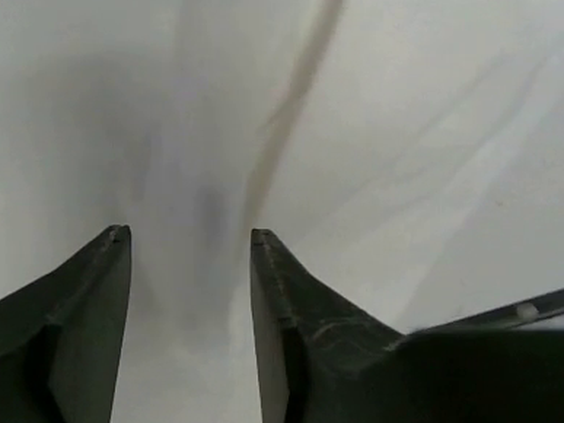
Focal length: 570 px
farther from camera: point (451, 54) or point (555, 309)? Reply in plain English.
Probably point (555, 309).
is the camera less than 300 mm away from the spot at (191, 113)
Yes
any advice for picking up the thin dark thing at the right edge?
move the gripper over to it first, then close the fingers gently across its narrow side.
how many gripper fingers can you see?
two
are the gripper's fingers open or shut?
open
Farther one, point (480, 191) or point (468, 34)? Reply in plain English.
Point (480, 191) is further.
